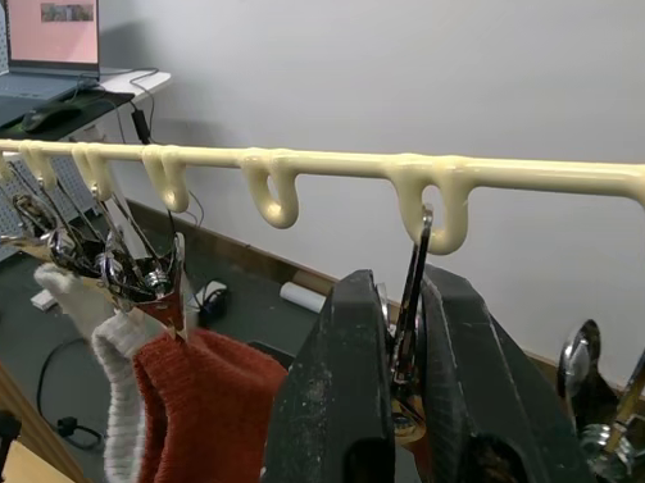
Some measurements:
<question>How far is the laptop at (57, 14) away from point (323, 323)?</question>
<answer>approximately 1.296 m</answer>
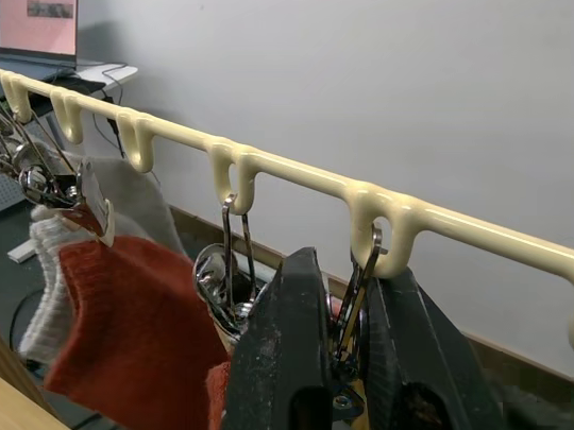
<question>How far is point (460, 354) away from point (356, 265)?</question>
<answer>approximately 0.028 m</answer>
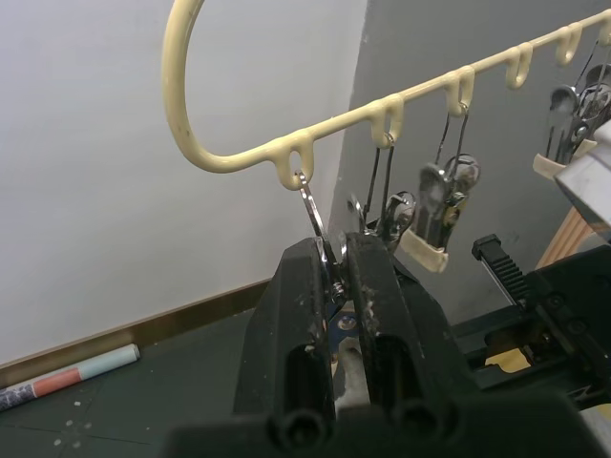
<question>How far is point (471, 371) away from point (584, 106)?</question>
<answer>approximately 0.195 m</answer>
